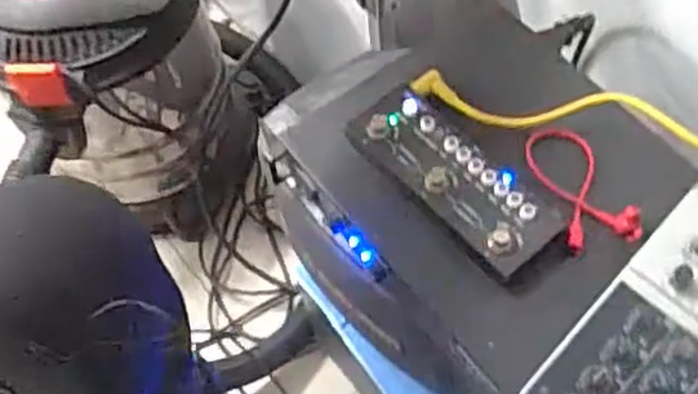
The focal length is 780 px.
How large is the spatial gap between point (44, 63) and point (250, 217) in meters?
0.371

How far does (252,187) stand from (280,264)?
0.118m

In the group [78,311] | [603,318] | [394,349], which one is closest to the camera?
[78,311]

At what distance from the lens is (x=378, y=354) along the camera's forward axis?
71.2 centimetres

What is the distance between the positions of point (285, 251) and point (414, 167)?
50.5cm

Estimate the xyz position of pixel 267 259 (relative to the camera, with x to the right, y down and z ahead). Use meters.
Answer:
(-0.107, 0.081, 1.031)

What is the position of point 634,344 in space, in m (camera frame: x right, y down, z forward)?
(0.164, 0.084, 0.442)

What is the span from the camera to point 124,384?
16.15 inches

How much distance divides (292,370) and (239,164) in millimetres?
348

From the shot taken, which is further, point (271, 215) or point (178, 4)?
point (271, 215)

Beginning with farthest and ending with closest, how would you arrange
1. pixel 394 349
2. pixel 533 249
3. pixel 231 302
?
pixel 231 302 → pixel 394 349 → pixel 533 249

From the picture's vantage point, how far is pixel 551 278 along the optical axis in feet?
1.715

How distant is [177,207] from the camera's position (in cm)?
107.4

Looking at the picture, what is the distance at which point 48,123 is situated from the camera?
83.9cm

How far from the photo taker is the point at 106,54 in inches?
31.17

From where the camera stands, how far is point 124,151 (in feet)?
2.994

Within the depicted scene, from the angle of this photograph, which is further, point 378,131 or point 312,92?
point 312,92

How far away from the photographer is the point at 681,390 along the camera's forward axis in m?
0.428

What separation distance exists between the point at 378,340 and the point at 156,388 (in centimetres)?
28.5

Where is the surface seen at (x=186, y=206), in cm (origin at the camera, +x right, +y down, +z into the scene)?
(-22.3, 1.3, 108.3)

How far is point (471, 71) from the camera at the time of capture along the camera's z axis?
2.102 feet

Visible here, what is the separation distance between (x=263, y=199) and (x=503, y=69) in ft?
1.644

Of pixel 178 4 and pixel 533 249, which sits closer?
pixel 533 249
